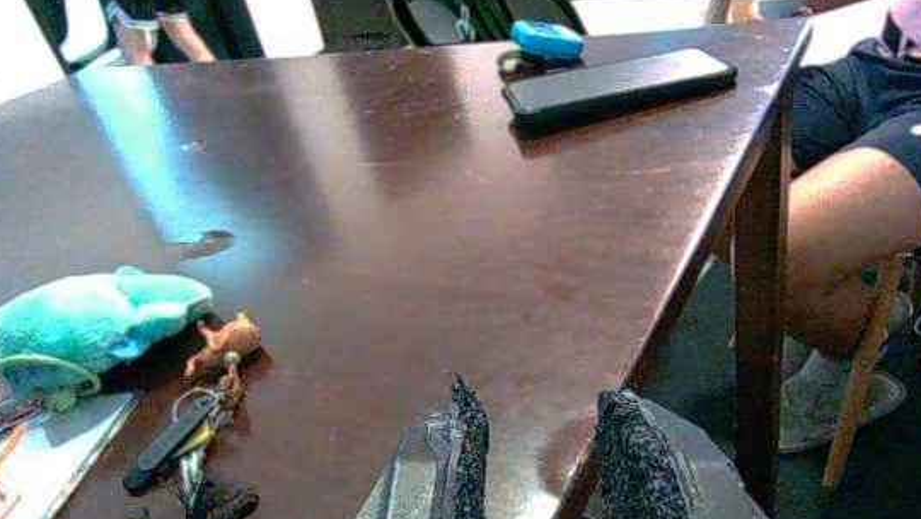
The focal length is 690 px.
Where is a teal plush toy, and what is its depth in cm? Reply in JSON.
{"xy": [67, 328], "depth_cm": 29.9}
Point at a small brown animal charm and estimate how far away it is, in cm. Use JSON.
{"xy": [237, 337], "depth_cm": 30.8}
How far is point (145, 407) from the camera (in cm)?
29.9
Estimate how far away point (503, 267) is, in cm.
33.6
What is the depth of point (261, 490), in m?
0.240
